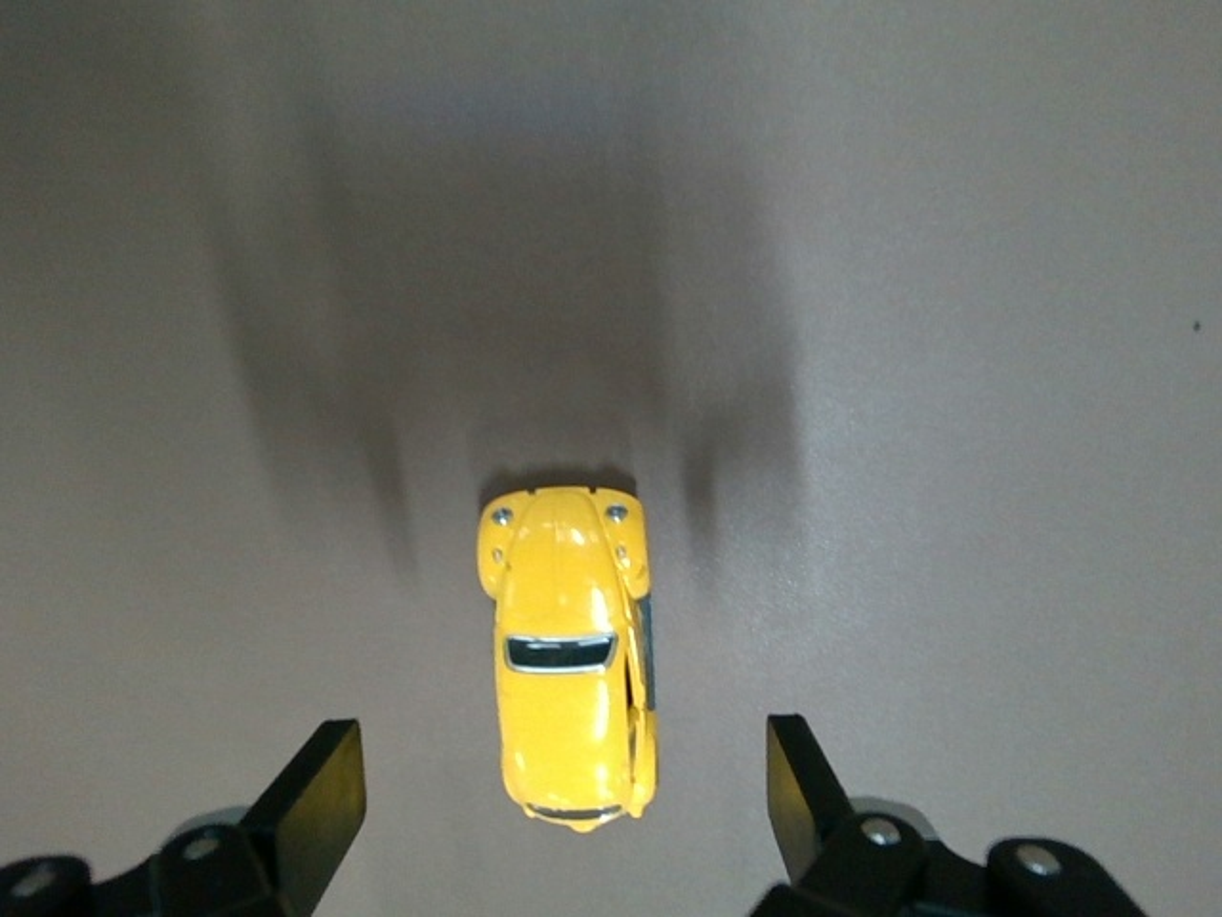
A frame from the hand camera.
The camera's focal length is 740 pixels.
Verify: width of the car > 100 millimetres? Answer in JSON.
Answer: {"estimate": false}
